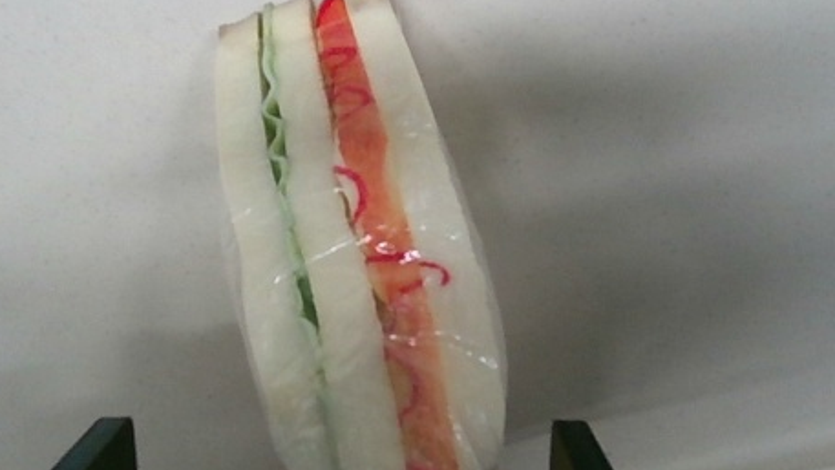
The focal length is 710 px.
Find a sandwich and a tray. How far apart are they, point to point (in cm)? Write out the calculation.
Sandwich: pixel (362, 306), depth ≈ 14.2 cm
Tray: pixel (33, 30), depth ≈ 19.1 cm
Offset across the image ≈ 11.4 cm
Depth offset = 19.1 - 14.2 = 4.9 cm
Total distance = √(offset across the image² + depth offset²) = √(11.4² + 4.9²) = 12.4 cm
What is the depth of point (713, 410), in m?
0.236
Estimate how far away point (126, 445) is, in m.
0.145
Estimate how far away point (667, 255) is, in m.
0.218
